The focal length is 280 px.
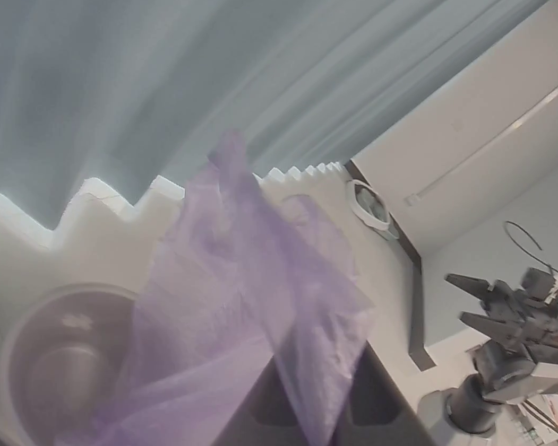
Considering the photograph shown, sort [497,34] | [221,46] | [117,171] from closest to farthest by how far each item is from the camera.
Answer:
[221,46] → [117,171] → [497,34]

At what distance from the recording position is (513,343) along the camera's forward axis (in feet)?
0.804

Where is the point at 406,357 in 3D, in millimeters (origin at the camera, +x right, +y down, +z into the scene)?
(625, 712, 1263)

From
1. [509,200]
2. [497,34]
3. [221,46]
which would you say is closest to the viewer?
[221,46]

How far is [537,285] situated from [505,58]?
6.279ft

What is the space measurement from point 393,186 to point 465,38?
1293mm

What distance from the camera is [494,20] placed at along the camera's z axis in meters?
0.792

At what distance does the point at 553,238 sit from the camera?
1.038 meters

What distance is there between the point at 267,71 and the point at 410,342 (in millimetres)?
1496

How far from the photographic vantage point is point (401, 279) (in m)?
1.794

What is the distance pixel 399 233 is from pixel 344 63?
71.81 inches

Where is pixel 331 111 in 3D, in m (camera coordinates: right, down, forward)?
(0.171, -0.374, 0.858)

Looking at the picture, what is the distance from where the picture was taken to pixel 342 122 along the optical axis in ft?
3.417

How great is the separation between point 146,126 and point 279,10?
32.6 cm

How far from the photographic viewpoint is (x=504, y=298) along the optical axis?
29.0cm

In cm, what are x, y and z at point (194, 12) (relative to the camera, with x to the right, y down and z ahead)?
(-13.8, -30.4, 32.9)

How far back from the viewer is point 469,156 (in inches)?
65.33

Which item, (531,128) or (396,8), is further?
(531,128)

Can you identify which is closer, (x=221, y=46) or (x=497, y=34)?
(x=221, y=46)

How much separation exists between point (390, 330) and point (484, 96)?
1644 millimetres

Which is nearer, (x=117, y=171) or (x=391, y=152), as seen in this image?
(x=117, y=171)

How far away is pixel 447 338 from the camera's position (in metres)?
1.160

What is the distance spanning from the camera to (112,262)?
0.564m
